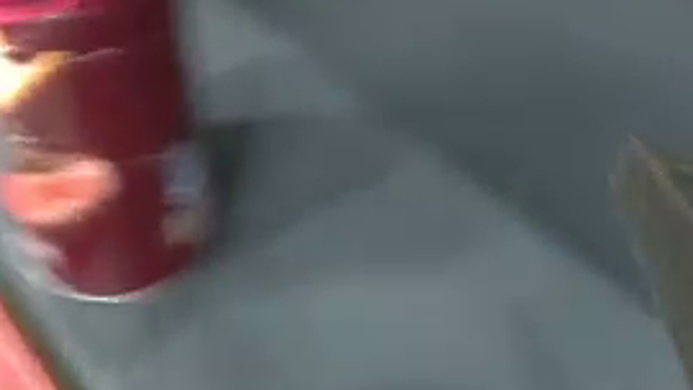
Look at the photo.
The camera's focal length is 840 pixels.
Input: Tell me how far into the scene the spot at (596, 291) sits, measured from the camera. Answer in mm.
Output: 265
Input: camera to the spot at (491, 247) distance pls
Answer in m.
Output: 0.274
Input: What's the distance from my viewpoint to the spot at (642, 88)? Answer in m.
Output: 0.323
